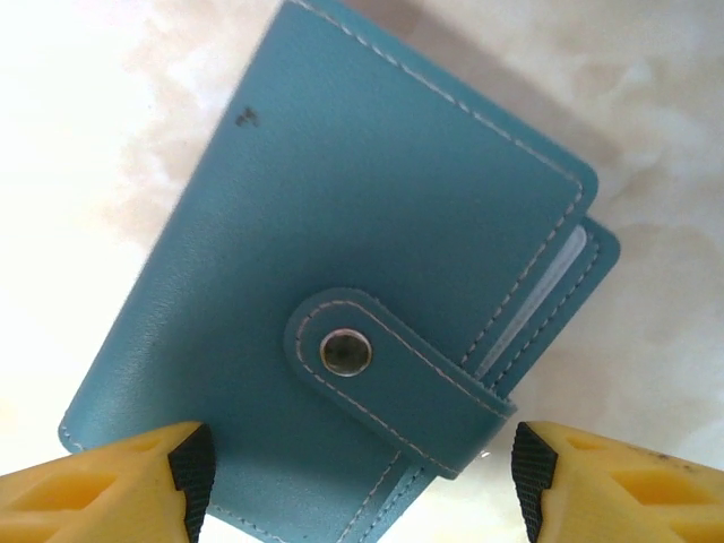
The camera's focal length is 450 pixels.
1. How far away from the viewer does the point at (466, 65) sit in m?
0.092
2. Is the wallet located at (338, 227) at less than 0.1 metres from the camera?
Yes.
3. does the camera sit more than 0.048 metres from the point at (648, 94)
Yes.
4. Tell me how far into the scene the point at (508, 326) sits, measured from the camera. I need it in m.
0.082
